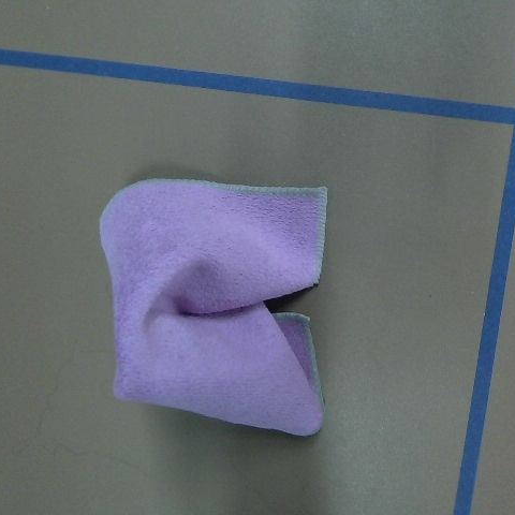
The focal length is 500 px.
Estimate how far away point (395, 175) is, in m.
0.315
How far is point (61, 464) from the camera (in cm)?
34.1
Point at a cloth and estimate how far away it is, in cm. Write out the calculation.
Location: (211, 311)
Edges: (209, 416), (213, 183)
Size in pixels = sqrt((213 - 209)^2 + (416 - 183)^2) = 233 px
Real size: about 13.6 cm
Distance from the camera = focal length * real size / size in pixels = 500 * 13.6 / 233 = 29.2 cm
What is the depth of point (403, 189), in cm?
31.5
